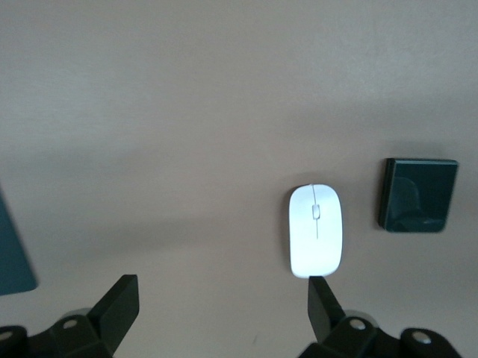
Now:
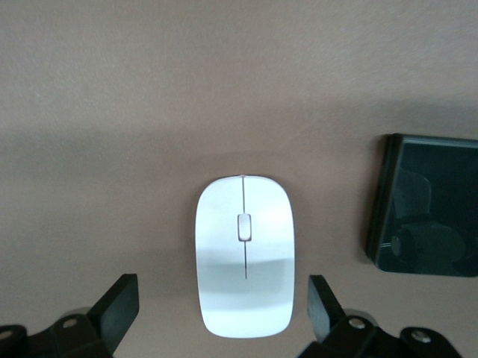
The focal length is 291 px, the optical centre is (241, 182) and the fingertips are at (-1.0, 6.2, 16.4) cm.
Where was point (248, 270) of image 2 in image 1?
[318, 234]
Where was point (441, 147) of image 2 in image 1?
[421, 165]
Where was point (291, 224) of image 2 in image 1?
[339, 209]
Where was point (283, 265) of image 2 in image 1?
[336, 231]
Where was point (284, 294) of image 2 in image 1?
[337, 246]
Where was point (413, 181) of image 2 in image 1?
[404, 188]
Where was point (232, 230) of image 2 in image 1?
[309, 213]
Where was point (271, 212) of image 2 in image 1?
[329, 203]
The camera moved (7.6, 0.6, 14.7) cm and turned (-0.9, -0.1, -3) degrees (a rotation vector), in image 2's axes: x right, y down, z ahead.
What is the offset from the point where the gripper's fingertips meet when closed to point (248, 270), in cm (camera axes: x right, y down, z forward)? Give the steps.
Match in image 1: (318, 234)
Lens distortion: small
With the camera's turn undone = (318, 234) rotated by (0.9, 0.1, 3) degrees = (316, 233)
Shift in x = 316 − 248 = 68 px
Pixels from centre = 316 − 241 = 75 px
Depth = (focal length × move right − pixels from centre × move ahead) / shift = (291 × 7.6 − 75 × 14.7) / 68 = (2211.6 − 1102.5) / 68 = 1109.1 / 68 = 16.3 cm
Right of the camera = (x − centre x) × depth / focal length = (248 − 241) × 16.3 / 291 = 0.4 cm
Down from the camera = (y − centre y) × depth / focal length = (270 − 182) × 16.3 / 291 = 4.9 cm
Offset = (right, down, depth) − fingertips = (0.4, 4.9, 16.3) − (-1.0, 6.2, 16.4) = (1.4, -1.3, -0.1) cm
Between the fingers? maybe
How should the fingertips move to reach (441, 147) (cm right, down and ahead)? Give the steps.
Match in image 1: (421, 165)
Lens distortion: small
With the camera's turn undone = (421, 165) rotated by (0.9, 0.1, 3) degrees = (423, 170)
Shift in y = 170 − 147 = 23 px
Pixels from centre = 170 − 182 = -12 px
Depth = (focal length × move down − pixels from centre × move ahead) / shift = (291 × 0.6 − (-12) × 14.7) / 23 = (174.6 − (-176.4)) / 23 = 351 / 23 = 15.3 cm
Right of the camera = (x − centre x) × depth / focal length = (441 − 241) × 15.3 / 291 = 10.5 cm
Down from the camera = (y − centre y) × depth / focal length = (147 − 182) × 15.3 / 291 = -1.8 cm
Offset = (right, down, depth) − fingertips = (10.5, -1.8, 15.3) − (-1.0, 6.2, 16.4) = (11.5, -8.0, -1.1) cm
Between the fingers? no
